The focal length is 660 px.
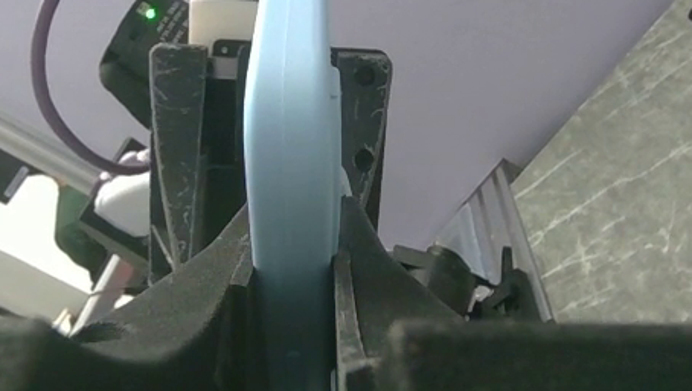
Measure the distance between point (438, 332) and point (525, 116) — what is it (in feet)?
2.591

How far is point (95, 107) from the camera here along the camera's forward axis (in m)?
0.807

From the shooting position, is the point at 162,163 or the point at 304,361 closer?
the point at 304,361

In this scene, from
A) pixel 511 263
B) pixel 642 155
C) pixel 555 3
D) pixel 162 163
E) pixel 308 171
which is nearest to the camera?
pixel 308 171

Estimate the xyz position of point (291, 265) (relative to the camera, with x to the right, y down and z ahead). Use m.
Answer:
(-0.008, 0.010, 0.098)

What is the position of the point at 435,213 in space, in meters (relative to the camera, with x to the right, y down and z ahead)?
(0.115, 0.022, 0.870)

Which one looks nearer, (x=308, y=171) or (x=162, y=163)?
(x=308, y=171)

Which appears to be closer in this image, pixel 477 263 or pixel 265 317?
pixel 265 317

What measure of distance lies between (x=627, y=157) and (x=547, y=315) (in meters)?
0.163

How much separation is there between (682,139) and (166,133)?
471mm

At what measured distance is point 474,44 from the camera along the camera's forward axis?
0.747m

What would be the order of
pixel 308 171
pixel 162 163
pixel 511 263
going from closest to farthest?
1. pixel 308 171
2. pixel 162 163
3. pixel 511 263

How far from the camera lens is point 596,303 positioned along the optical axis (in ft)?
1.825

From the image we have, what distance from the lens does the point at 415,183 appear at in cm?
84.8

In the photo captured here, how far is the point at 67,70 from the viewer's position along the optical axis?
0.785 m

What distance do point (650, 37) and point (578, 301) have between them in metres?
0.298

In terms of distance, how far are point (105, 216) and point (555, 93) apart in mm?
514

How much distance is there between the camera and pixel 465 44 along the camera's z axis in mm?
747

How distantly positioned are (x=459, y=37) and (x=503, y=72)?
6.8 cm

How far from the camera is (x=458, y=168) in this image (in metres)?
0.834

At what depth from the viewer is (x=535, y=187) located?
737mm

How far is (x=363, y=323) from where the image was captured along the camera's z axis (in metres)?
0.080

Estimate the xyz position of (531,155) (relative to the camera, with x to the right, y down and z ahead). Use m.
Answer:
(0.229, -0.050, 0.822)
